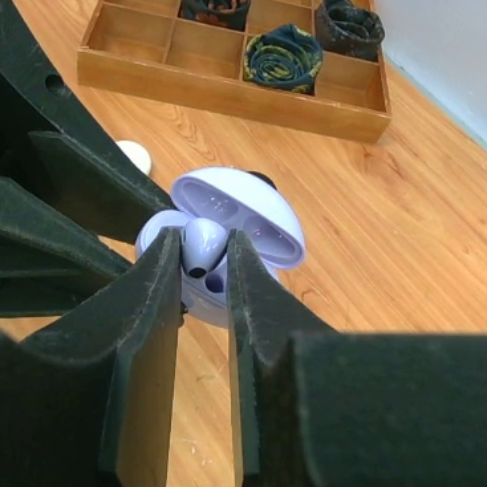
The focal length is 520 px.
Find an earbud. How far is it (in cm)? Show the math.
Pixel: (202, 238)
Edges: (205, 218), (205, 275)
Span in pixels = 275 - 218 = 57 px
Real span ~ 1.5 cm
Depth = focal length * real span / span in pixels = 520 * 1.5 / 57 = 13.7 cm
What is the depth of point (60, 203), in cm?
20.2
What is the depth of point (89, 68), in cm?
54.8
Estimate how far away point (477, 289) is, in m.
0.512
